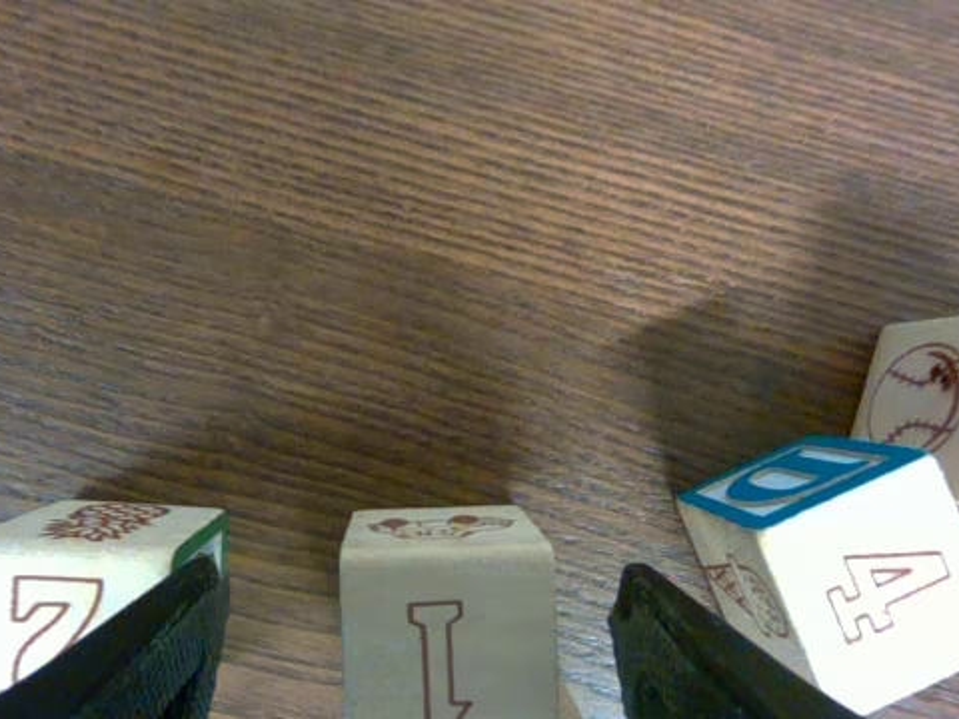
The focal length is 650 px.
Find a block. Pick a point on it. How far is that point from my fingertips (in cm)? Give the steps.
Where the fingertips would meet: at (414, 595), depth ~ 9.5 cm
Block: at (450, 650), depth ~ 8.9 cm
Ahead = object depth - fingertip depth = 8.9 - 9.5 = -0.6 cm
Right of the fingertips ~ 0.5 cm
Down from the fingertips ~ 0.5 cm
Total distance = sqrt(ahead**2 + right**2 + down**2) = sqrt((-0.6)**2 + 0.5**2 + 0.5**2) = 0.9 cm
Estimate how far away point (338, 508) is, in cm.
12.1
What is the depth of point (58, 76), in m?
0.124
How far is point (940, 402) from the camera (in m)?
0.103
